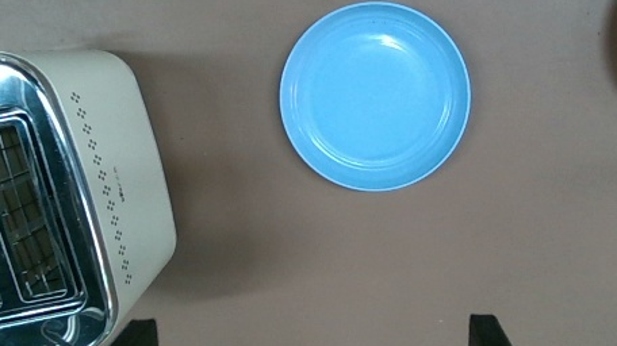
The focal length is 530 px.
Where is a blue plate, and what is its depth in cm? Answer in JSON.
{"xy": [375, 84], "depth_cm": 56.1}
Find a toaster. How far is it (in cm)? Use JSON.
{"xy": [50, 134], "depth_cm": 38.7}
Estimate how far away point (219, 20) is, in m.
0.552
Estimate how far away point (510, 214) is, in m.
0.596
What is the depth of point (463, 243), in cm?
60.0
